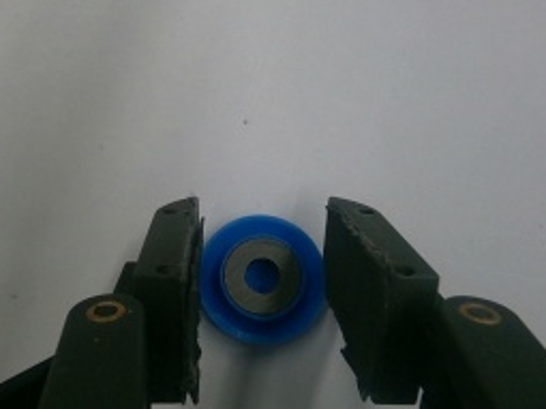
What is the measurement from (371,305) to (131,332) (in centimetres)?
3.8

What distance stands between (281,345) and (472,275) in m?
0.051

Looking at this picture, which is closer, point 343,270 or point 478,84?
point 343,270

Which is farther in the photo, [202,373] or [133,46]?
[133,46]

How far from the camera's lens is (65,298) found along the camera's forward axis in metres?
0.107

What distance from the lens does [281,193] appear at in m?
0.122

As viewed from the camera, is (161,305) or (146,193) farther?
(146,193)

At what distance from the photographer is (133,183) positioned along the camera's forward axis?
119mm

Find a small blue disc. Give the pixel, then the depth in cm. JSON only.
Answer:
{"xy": [262, 296], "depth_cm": 10.5}

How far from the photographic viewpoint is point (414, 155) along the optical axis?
13.1cm

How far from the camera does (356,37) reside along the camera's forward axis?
0.142 m

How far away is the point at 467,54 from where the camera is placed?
0.144m

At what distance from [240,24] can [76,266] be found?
0.085 metres

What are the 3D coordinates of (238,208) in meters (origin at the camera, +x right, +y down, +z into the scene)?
(-0.009, 0.001, 0.120)

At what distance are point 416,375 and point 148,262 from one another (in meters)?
0.047

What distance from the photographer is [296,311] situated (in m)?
0.106

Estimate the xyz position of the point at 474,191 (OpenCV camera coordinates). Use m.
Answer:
(0.053, -0.003, 0.129)

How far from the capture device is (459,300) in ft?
0.243
